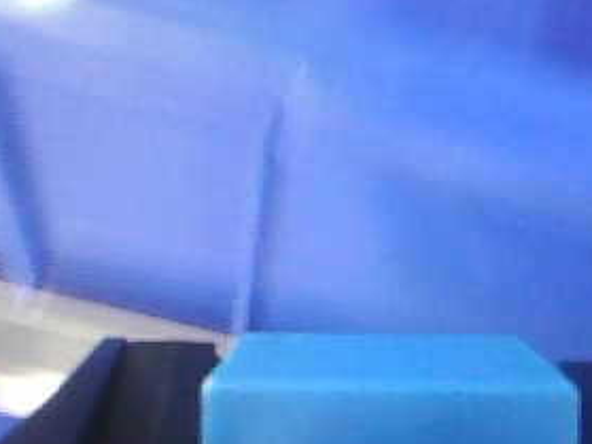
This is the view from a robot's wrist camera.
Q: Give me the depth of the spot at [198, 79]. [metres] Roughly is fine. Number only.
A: 0.21
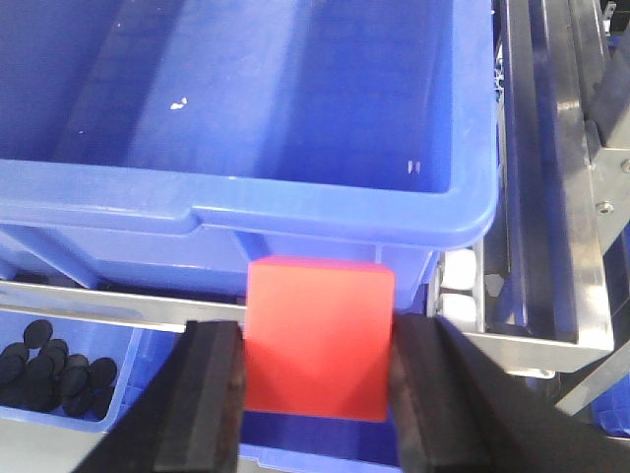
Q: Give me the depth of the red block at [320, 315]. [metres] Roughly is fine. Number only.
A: 0.11
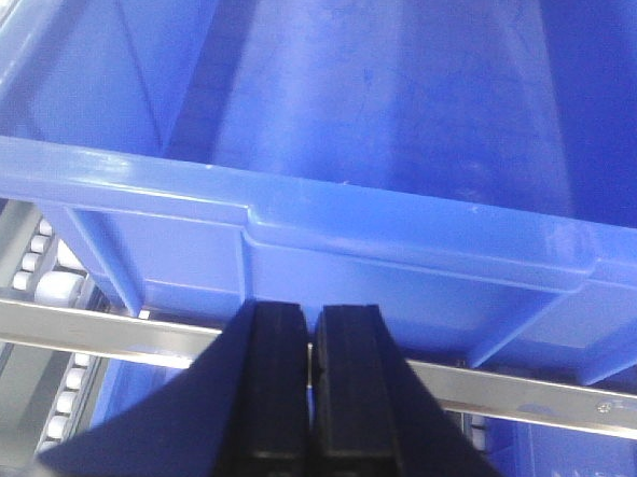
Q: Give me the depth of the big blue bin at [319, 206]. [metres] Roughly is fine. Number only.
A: 0.19
